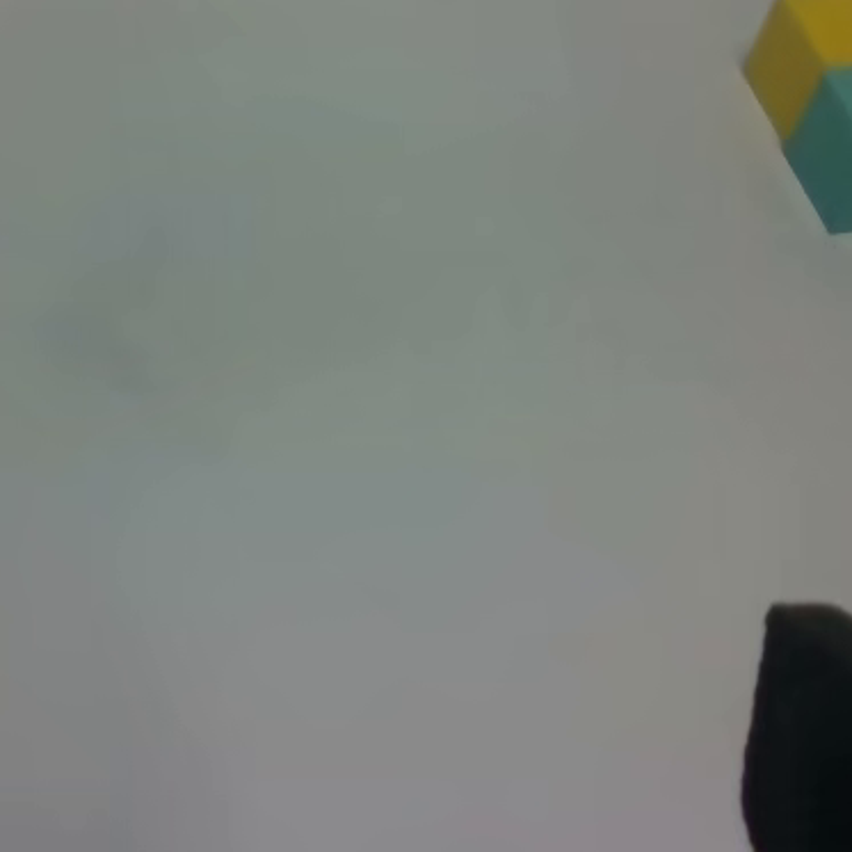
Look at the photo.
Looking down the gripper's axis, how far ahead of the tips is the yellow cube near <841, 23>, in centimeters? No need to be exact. About 37 cm.
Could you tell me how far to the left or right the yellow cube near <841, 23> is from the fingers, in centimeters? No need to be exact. 19 cm to the right, approximately.
